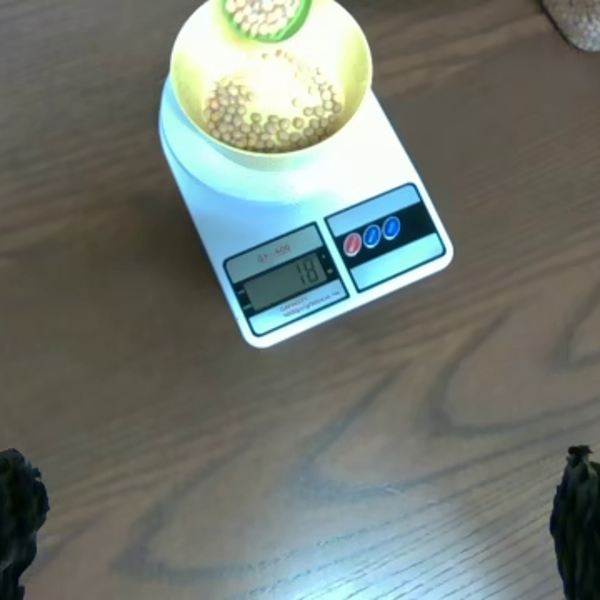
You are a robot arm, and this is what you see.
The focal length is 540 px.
Query: What forward advance puts the fingertips level with the display near (x=297, y=275)?
Result: approximately 25 cm
Query: Tell me the along-axis distance from the gripper's tips to the white scale near (x=324, y=235).
Result: approximately 27 cm
Query: Q: in the tool frame, how should the end effector translate to align with the pale-yellow bowl near (x=212, y=52)?
Result: left 6 cm / up 6 cm
Query: camera to the pale-yellow bowl near (x=212, y=52) distance pls
Result: approximately 34 cm
Query: am I lined up on the white scale near (x=324, y=235) to within 2 cm
Result: nope
